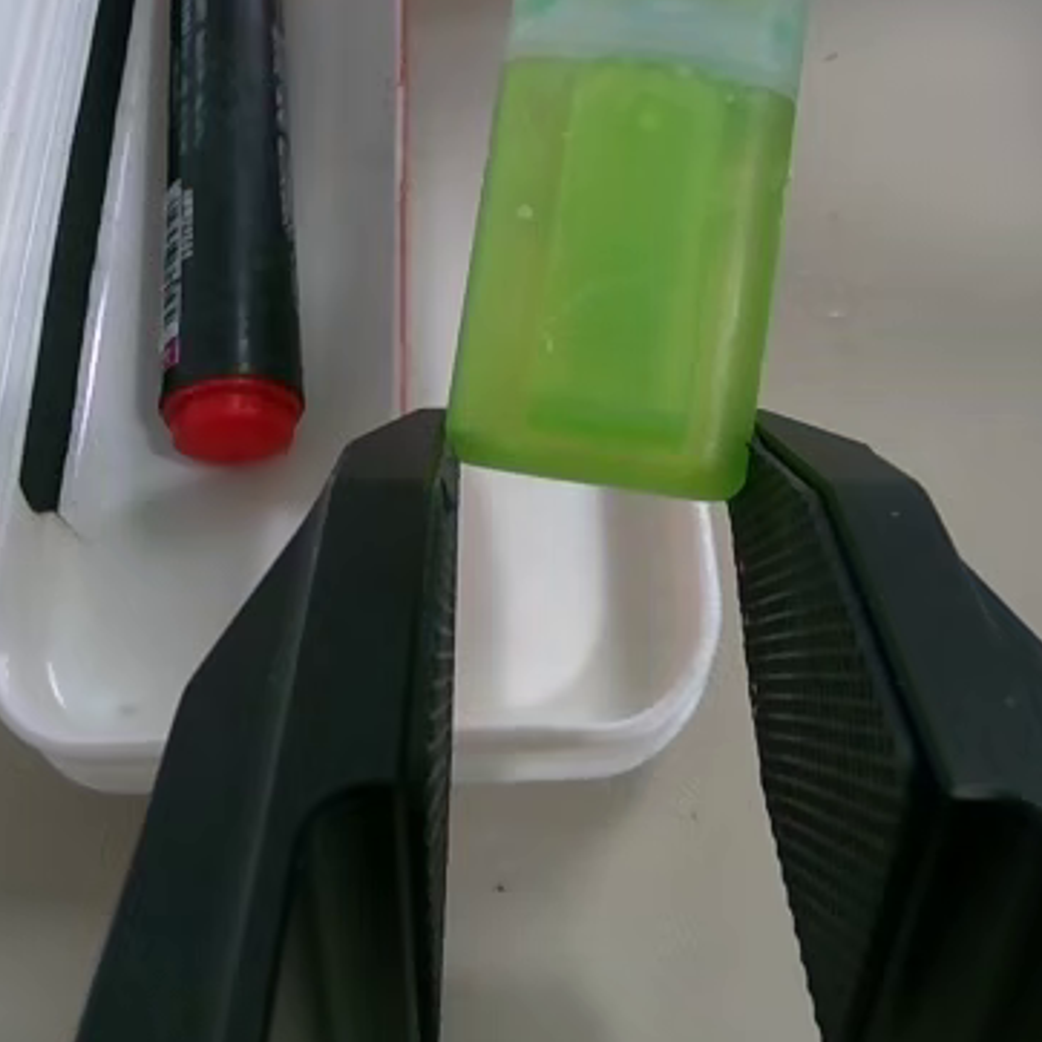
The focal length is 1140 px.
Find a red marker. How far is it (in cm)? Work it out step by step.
Location: (223, 136)
Endpoints: (168, 133), (286, 133)
Size in the image = 286 − 168 = 118 px
Real size ≈ 1.7 cm
Depth = focal length × real size / size in the image = 1140 × 1.7 / 118 = 16.4 cm
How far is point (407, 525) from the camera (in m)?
0.076
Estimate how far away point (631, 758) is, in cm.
13.2
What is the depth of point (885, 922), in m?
0.062
